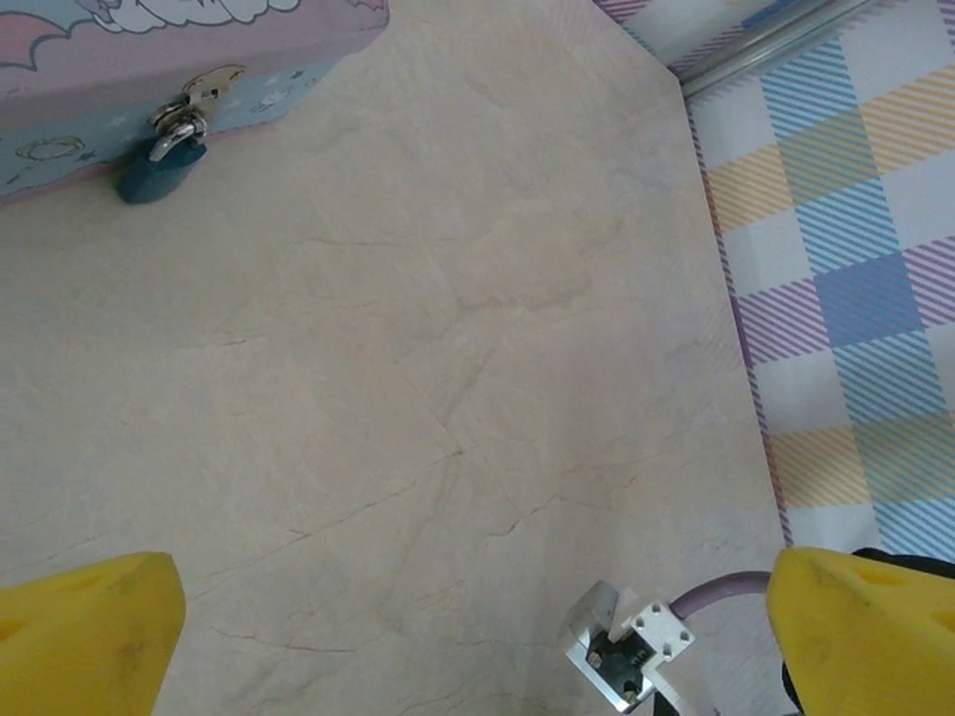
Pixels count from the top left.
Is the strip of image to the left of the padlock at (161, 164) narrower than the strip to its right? Yes
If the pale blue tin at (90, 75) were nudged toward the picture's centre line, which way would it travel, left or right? Right
